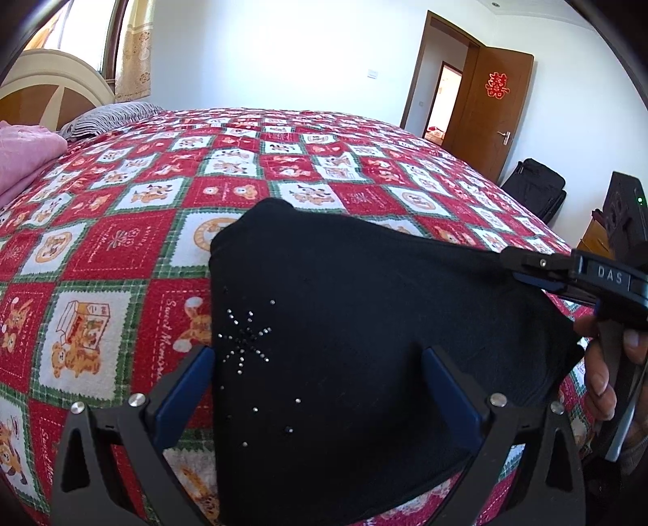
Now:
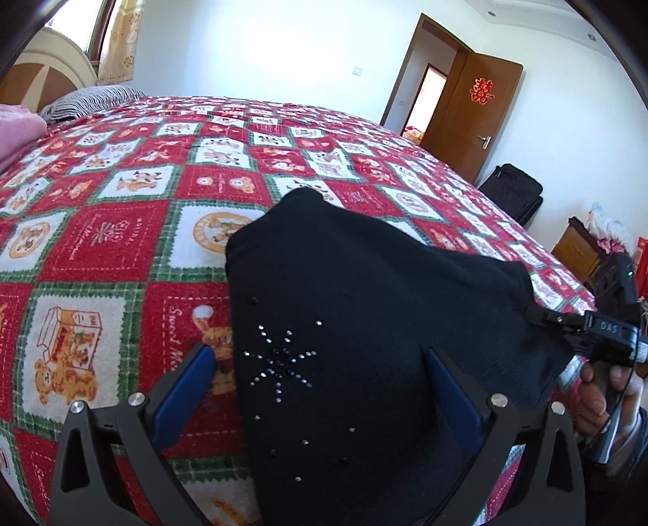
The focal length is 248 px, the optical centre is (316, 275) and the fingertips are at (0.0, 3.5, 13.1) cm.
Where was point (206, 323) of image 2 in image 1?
[195, 311]
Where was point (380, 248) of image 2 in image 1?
[355, 241]
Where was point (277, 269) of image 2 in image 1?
[250, 262]
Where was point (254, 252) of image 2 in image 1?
[229, 250]
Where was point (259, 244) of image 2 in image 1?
[232, 244]
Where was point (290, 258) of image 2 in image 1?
[262, 252]
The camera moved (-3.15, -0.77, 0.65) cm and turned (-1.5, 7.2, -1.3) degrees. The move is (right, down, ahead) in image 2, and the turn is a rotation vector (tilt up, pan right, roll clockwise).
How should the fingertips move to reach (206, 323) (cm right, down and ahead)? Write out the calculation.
Same point in image 1: (195, 311)
Lens distortion: too large to triangulate
Estimated depth ~ 11.5 cm
Right of the camera ~ -5.5 cm
Down from the camera ~ 2.4 cm
From the fingertips = (right, down, depth) - fingertips = (-5.5, 2.4, 11.5) - (0.0, 3.5, 13.1) = (-5.5, -1.1, -1.6) cm
Is that point where the fingertips would close? no
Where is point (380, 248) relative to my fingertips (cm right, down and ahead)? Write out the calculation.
Same point in image 1: (355, 241)
Lens distortion: small
With the camera's turn undone = (355, 241) rotated by (1.5, -7.2, 1.3) degrees = (324, 235)
Shift in x = 324 - 380 = -56 px
Pixels from centre = 324 - 316 = 8 px
Depth = (focal length * move right - pixels from centre * move ahead) / shift = (248 * (-3.15) - 8 * 0.65) / (-56) = (-781.2 - 5.2) / (-56) = -786.4 / (-56) = 14.0 cm
Right of the camera ~ 3.8 cm
Down from the camera ~ -1.6 cm
From the fingertips = (right, down, depth) - fingertips = (3.8, -1.6, 14.0) - (0.0, 3.5, 13.1) = (3.8, -5.1, 0.9) cm
Is that point where the fingertips would close? no
